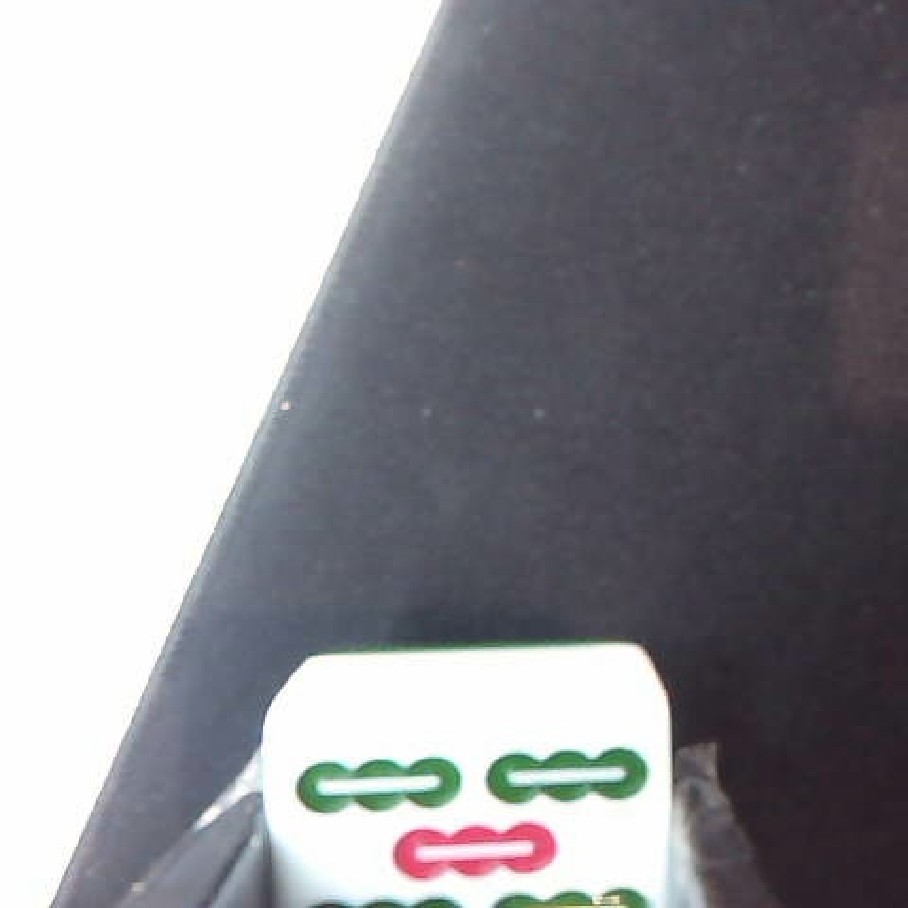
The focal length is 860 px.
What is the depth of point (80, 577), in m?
0.129
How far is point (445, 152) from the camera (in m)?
0.109
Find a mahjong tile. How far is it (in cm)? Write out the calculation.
Pixel: (466, 787)
Endpoints: (260, 775), (672, 775)
Apparent size = 672 - 260 = 412 px
Physical size: about 4.3 cm
Distance from the camera = focal length * physical size / apparent size = 860 * 4.3 / 412 = 9.0 cm
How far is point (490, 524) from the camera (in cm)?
11.3
